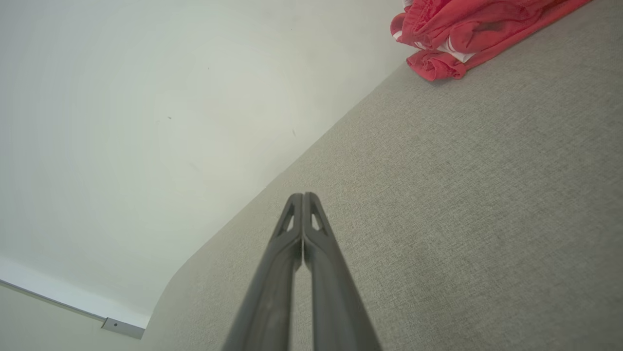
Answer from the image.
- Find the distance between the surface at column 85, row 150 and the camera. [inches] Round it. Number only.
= 25
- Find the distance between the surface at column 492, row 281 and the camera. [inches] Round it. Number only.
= 6
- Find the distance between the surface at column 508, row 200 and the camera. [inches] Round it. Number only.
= 7
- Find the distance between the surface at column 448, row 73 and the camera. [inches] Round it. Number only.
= 10
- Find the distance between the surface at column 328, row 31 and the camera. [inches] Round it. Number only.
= 20
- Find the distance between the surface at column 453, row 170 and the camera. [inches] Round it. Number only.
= 8
